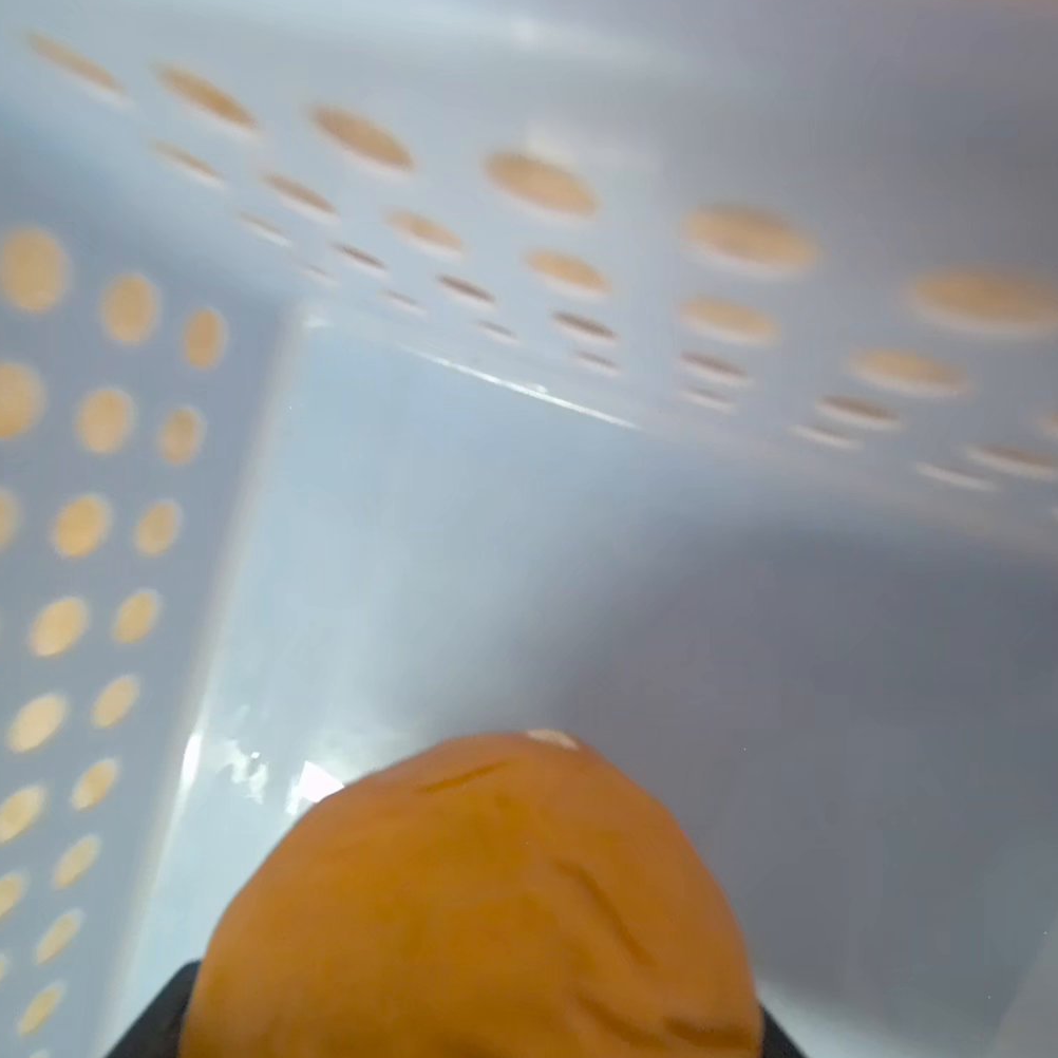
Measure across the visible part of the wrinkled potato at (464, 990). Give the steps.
True span ≈ 6.0 cm
Edges: (194, 990), (754, 990)
Apparent span = 754 − 194 = 560 px
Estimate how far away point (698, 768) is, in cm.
11.1
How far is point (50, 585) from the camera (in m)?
0.102
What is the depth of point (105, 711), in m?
0.121
